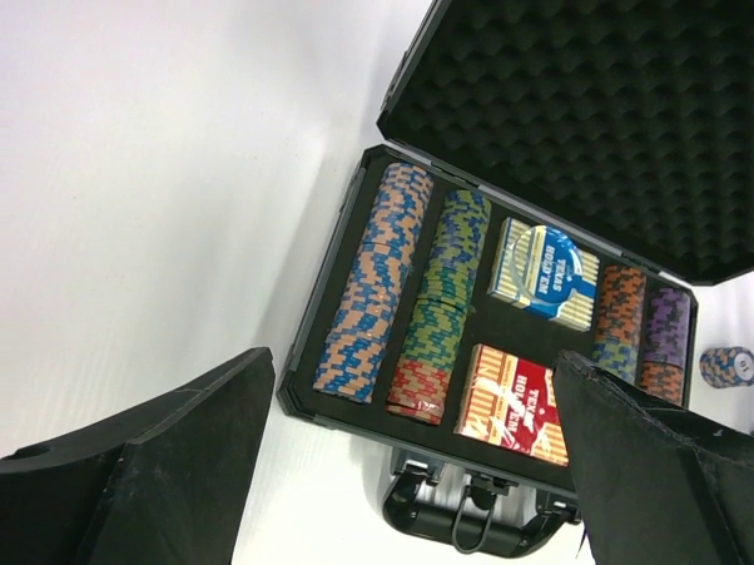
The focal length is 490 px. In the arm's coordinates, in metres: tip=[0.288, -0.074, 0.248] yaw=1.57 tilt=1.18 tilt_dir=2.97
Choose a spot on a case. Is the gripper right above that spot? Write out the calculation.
Case: pixel (633, 125)
Where the gripper would land: (310, 403)
Offset right in the picture ≈ 0.193 m
Offset up in the picture ≈ 0.184 m
Picture right, in the arm's axes = (cos(yaw), sin(yaw)) = (cos(1.57), sin(1.57)) = (0.001, 1.000)
Picture up, in the arm's axes = (-sin(yaw), cos(yaw)) = (-1.000, 0.001)
Move = offset right × picture right + offset up × picture up = 0.193 × (0.001, 1.000) + 0.184 × (-1.000, 0.001) = (-0.184, 0.193) m
Goal = tip + move = (0.288, -0.074) + (-0.184, 0.193) = (0.104, 0.119) m
Length of the move = √((-0.184)² + 0.193²) = 0.267 m
Lined up (within 0.02 m)? 0.267 ≥ 0.02, so no
